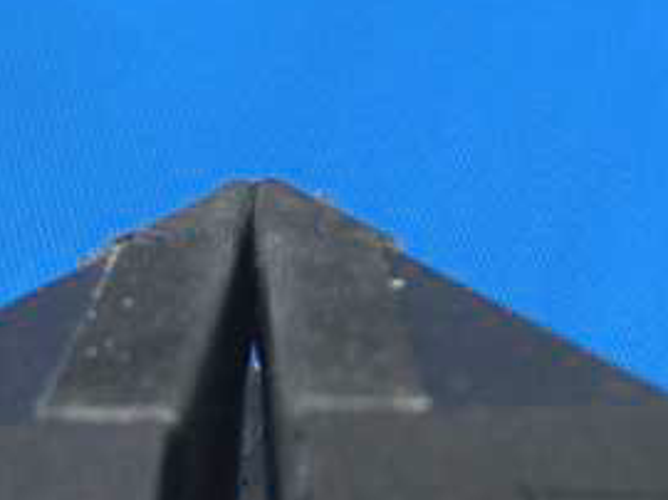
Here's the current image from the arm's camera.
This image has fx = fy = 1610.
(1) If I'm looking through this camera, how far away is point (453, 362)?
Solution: 10.3cm
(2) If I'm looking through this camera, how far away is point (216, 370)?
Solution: 12.3cm
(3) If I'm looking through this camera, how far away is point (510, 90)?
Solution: 30.6cm
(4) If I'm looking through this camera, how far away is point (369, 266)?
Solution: 12.5cm
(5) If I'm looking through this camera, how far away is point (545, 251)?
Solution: 28.5cm
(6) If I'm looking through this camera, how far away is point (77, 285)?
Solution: 12.0cm
